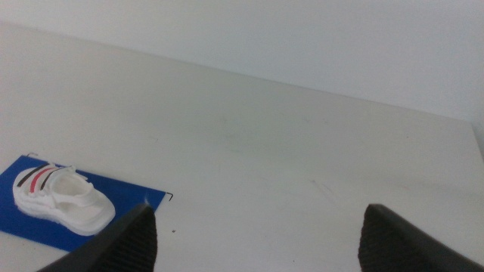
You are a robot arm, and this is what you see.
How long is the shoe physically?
12 centimeters.
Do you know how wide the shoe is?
6 centimeters.
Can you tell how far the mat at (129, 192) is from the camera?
41 centimeters.
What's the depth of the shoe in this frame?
35 centimeters.
